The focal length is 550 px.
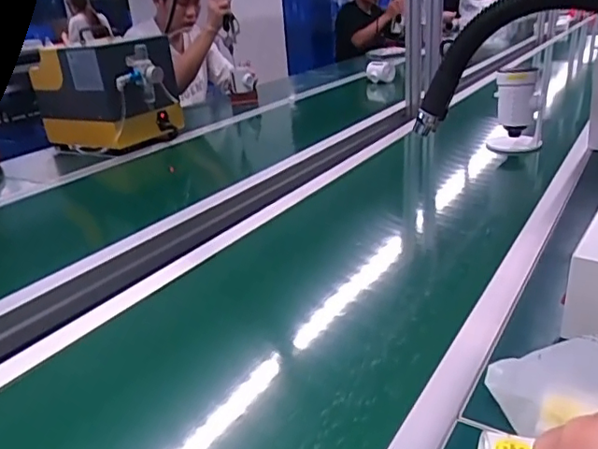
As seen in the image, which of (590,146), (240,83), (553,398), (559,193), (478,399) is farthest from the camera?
(240,83)

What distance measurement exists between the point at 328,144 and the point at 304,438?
42.52 inches

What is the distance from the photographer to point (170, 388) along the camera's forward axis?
1751mm

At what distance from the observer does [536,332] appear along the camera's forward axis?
63.0 centimetres

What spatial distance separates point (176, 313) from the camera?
66.54 inches

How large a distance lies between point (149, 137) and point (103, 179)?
7.08 inches

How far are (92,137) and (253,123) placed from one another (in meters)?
0.671

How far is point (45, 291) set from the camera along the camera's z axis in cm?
87.1

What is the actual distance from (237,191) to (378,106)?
1232 mm

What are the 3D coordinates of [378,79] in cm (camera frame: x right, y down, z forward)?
(32.5, -58.8, 222.4)

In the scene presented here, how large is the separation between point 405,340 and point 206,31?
5.067 ft

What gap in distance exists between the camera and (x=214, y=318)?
1764mm

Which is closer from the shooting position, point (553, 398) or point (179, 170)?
point (553, 398)

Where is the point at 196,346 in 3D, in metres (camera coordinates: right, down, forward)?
(-0.331, 0.395, 1.766)

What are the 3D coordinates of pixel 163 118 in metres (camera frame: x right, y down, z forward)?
(-0.382, -0.298, 1.536)

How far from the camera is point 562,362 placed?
0.512m

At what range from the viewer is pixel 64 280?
891mm

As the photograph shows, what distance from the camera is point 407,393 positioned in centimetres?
54.4

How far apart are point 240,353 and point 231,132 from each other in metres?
0.814

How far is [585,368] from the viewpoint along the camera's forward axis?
0.504 meters

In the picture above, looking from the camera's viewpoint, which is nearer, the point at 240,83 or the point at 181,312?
the point at 181,312

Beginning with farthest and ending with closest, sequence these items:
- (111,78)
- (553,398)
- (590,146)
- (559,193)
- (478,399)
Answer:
(111,78) → (590,146) → (559,193) → (478,399) → (553,398)

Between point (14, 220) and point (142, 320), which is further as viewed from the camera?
point (142, 320)
